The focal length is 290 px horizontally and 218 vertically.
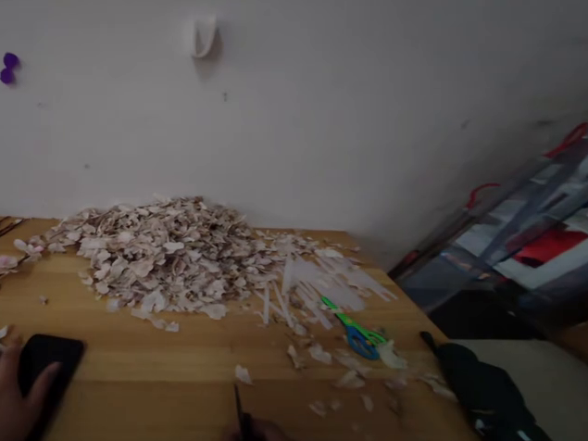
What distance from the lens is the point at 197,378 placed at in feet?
1.305

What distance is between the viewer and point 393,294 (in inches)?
28.02

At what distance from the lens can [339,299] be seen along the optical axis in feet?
2.105

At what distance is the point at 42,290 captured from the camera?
0.394m

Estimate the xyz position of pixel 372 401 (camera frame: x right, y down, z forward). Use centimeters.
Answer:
(8.7, 31.6, 48.7)

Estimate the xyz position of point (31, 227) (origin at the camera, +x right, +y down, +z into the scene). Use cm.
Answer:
(-55.6, 2.7, 49.3)

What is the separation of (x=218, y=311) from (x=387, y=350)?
259mm

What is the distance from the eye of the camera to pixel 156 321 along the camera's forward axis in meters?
0.440

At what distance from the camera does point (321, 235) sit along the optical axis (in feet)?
2.710

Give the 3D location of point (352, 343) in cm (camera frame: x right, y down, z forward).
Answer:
(7.8, 25.6, 56.4)

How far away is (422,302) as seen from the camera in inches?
58.26

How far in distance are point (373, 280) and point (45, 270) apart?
656 mm

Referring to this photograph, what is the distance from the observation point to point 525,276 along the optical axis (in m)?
2.126

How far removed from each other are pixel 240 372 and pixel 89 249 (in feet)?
1.168

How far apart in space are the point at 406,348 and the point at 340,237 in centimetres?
33.3

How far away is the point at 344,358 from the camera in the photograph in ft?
1.738
